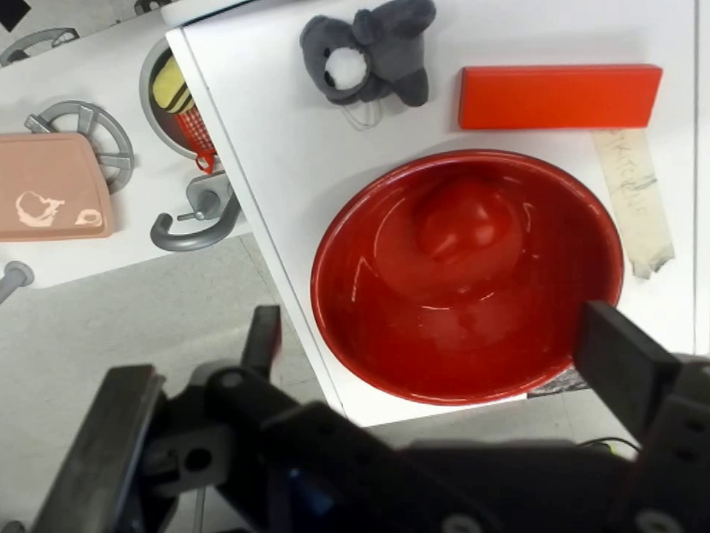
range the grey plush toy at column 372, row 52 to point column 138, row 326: 134.5 cm
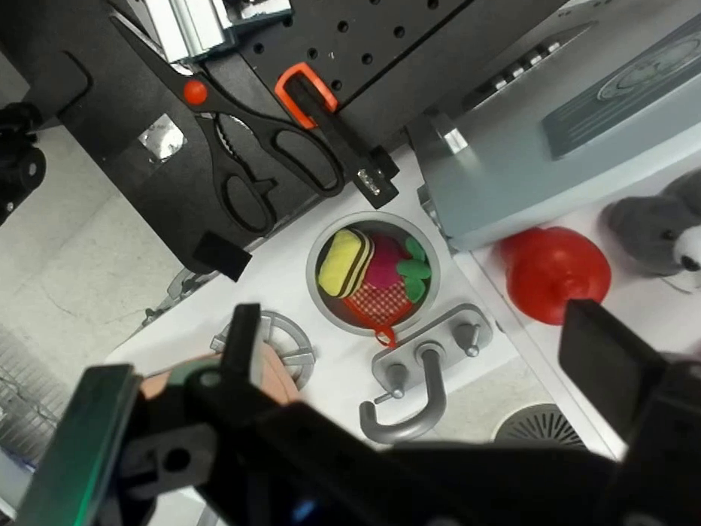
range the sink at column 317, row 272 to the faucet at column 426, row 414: 22.2 cm
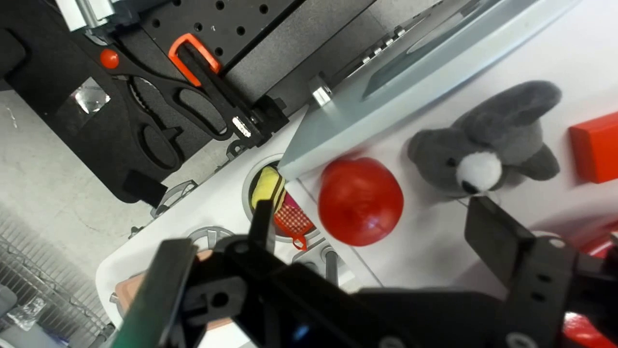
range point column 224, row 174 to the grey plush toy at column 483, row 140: 51.5 cm
